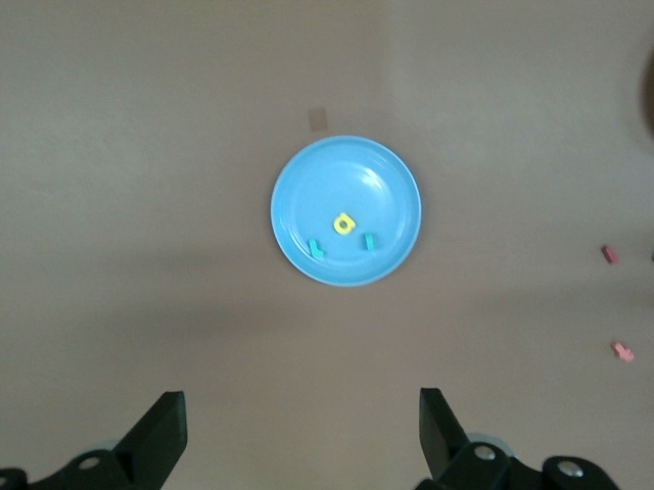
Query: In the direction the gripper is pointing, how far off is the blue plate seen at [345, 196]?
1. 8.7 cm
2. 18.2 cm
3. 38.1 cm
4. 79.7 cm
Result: 3.
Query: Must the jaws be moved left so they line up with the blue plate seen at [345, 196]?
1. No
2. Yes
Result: 1.
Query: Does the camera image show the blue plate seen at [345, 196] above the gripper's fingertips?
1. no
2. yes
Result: 2.
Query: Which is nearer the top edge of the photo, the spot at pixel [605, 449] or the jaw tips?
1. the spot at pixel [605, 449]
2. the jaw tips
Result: 2.
